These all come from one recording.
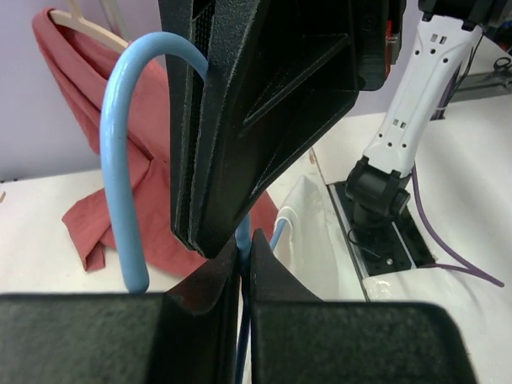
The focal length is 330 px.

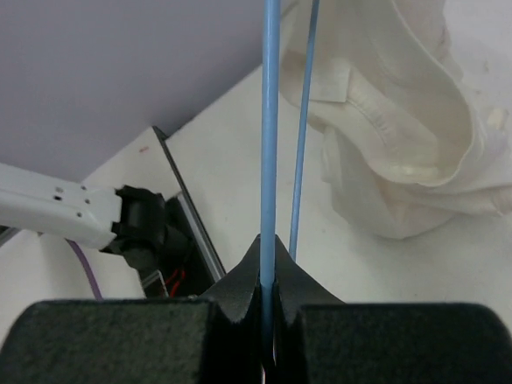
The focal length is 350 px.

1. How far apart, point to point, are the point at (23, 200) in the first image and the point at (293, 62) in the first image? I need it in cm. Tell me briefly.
I'd say 77.4 cm.
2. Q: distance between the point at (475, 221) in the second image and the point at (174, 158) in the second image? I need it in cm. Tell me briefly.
My estimate is 49.6 cm.
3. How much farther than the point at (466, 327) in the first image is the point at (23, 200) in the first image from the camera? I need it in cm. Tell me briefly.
by 24.2 cm
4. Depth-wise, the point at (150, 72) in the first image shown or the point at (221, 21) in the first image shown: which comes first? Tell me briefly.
Pretty sure it's the point at (221, 21) in the first image shown.
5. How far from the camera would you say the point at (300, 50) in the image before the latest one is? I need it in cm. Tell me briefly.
About 10.3 cm.
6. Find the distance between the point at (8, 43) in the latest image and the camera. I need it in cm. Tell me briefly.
50.6 cm or so.
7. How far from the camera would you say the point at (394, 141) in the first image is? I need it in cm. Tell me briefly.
I'd say 43.3 cm.
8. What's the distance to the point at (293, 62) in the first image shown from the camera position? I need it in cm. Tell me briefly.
Somewhere near 10.0 cm.
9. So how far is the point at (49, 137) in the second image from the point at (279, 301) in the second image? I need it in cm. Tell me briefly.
About 67.5 cm.
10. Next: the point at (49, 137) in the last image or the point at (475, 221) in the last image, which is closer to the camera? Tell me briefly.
The point at (475, 221) in the last image is closer.
